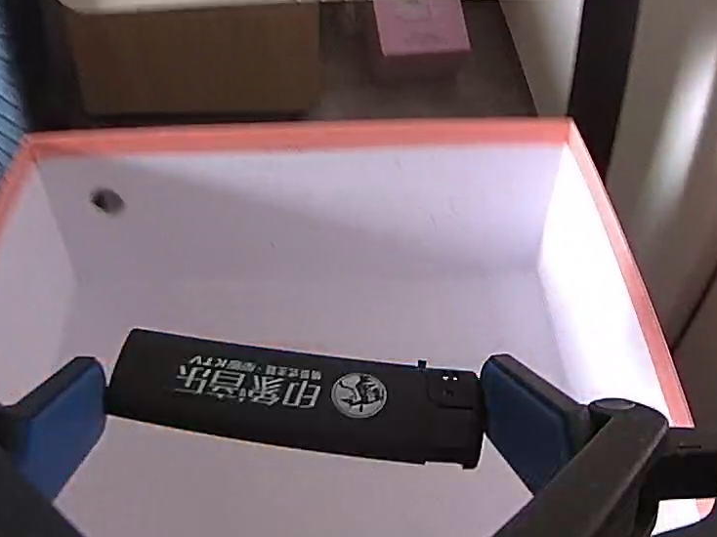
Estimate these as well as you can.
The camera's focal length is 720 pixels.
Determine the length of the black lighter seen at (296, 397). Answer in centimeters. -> I'd guess 6.5 cm.
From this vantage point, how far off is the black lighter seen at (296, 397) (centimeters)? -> I'd say 11.7 cm.
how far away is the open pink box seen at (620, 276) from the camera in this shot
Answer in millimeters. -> Its depth is about 300 mm.
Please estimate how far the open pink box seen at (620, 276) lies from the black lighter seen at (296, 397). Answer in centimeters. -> That's roughly 23.4 cm.
